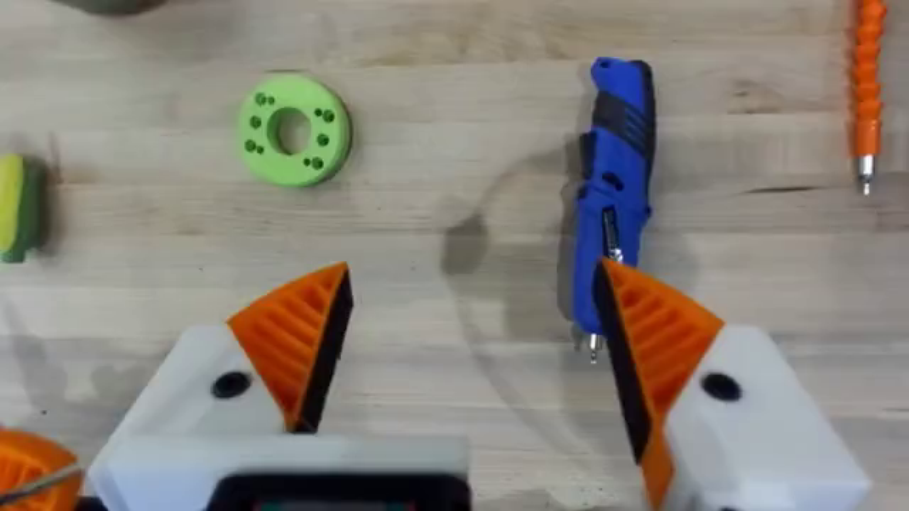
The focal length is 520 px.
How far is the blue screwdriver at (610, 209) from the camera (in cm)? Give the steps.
Physical size ≈ 5.3 cm
Opposite edges: (576, 207), (649, 213)
Size in the image = √((649 − 576)² + (213 − 207)²) = 73 px
Distance = focal length × physical size ÷ size in the image = 520 × 5.3 ÷ 73 = 37.8 cm
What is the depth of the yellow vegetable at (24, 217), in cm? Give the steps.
Physical size ≈ 9.0 cm
Opposite edges: (24, 155), (24, 260)
Size in the image = 260 − 155 = 105 px
Distance = focal length × physical size ÷ size in the image = 520 × 9.0 ÷ 105 = 44.6 cm
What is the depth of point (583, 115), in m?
0.409
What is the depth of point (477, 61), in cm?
41.4
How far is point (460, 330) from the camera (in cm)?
43.4
